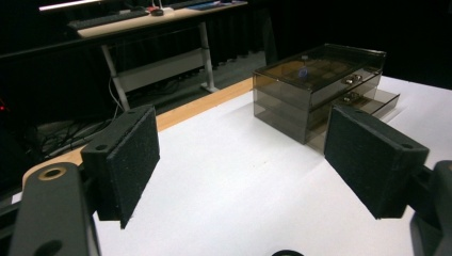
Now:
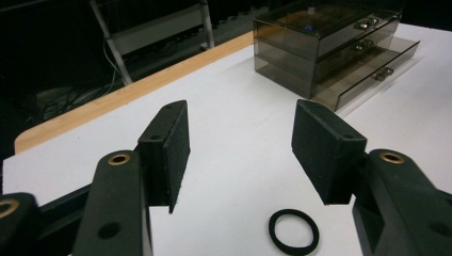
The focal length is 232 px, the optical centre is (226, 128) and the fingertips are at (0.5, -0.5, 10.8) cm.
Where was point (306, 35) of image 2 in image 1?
[300, 89]
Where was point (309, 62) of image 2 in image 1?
[303, 111]
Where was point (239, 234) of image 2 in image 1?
out of view
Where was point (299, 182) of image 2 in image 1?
[298, 225]
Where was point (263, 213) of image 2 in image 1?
[261, 253]
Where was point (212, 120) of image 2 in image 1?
[214, 160]
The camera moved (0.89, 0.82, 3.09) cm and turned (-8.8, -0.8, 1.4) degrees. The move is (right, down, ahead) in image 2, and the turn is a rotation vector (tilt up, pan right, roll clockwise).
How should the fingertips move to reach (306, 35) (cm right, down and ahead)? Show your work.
In image 1: (300, 89)
Lens distortion: small
With the camera's turn undone = (300, 89) rotated by (8.8, 0.8, -1.4) degrees = (305, 49)
Disparity in y = 49 − 35 = 14 px
Pixels from centre = 49 − 128 = -79 px
Depth = (focal length × move down − pixels from centre × move ahead) / disparity = (232 × 0.82 − (-79) × 3.09) / 14 = (190.24 − (-244.11)) / 14 = 434.35 / 14 = 31.0 cm
Right of the camera = (x − centre x) × depth / focal length = (306 − 226) × 31.0 / 232 = 10.7 cm
Down from the camera = (y − centre y) × depth / focal length = (35 − 128) × 31.0 / 232 = -12.4 cm
Offset = (right, down, depth) − fingertips = (10.7, -12.4, 31.0) − (0.5, -0.5, 10.8) = (10.2, -11.9, 20.2) cm
Between the fingers? no
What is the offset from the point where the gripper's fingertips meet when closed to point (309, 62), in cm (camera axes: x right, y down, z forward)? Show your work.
In image 1: (303, 111)
Lens distortion: small, but the parallax is too slight for a reliable depth
Depth by eye ≈ 33.4 cm
Right of the camera ≈ 12.1 cm
Down from the camera ≈ -9.5 cm
Offset = (right, down, depth) − fingertips = (12.1, -9.5, 33.4) − (0.5, -0.5, 10.8) = (11.6, -9.0, 22.6) cm
Between the fingers? no
